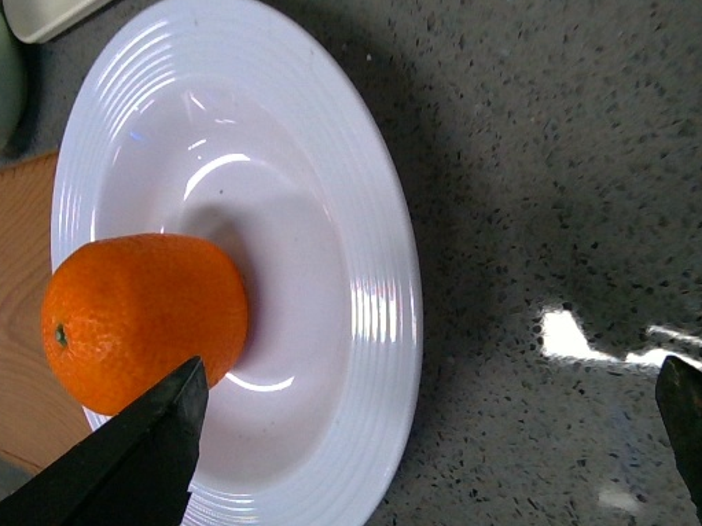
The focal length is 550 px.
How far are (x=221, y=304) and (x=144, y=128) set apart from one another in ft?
0.28

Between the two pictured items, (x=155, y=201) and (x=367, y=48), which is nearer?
(x=367, y=48)

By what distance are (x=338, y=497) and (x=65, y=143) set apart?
8.07 inches

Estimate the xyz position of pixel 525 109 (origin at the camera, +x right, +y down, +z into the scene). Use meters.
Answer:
(0.051, -0.045, 0.158)

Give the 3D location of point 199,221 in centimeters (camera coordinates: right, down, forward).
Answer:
(-6.9, -1.9, 25.2)

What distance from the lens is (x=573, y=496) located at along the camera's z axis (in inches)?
6.32

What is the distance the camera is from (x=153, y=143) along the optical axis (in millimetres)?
243

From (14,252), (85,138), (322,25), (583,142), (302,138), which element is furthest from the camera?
(14,252)

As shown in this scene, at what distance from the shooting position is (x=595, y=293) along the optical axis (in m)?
0.15

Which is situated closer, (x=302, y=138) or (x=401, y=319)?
(x=401, y=319)

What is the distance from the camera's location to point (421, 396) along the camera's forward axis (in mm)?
193

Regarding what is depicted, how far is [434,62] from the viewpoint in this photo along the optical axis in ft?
0.58

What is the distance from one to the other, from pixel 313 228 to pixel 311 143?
0.146 feet

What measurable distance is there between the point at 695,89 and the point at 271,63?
12.3 cm

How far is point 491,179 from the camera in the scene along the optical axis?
0.550 ft

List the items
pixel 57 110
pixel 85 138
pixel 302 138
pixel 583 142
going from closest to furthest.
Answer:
1. pixel 583 142
2. pixel 302 138
3. pixel 85 138
4. pixel 57 110

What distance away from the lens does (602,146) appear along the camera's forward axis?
145 millimetres

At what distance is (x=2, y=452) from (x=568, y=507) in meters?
0.43

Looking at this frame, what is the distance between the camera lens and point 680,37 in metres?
0.13

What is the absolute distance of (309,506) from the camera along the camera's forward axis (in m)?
0.19

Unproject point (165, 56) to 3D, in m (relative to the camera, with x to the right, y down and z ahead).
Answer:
(-0.072, -0.080, 0.212)

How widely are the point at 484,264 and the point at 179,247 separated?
119 millimetres

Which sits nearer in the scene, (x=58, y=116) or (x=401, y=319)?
(x=401, y=319)
